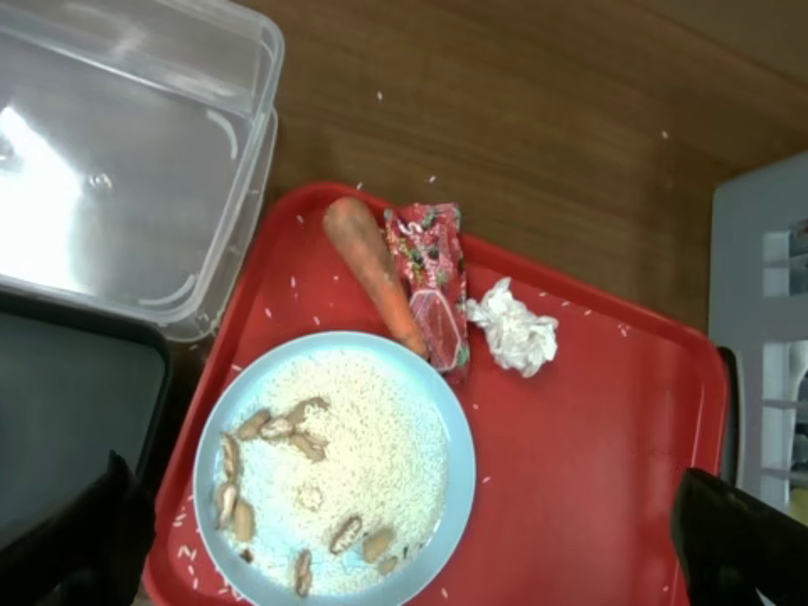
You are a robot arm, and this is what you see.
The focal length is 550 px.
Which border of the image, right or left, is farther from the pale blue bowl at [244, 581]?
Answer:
Right.
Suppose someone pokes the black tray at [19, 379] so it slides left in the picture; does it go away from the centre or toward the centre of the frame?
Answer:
Away from the centre.
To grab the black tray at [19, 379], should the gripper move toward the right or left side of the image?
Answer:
Left.
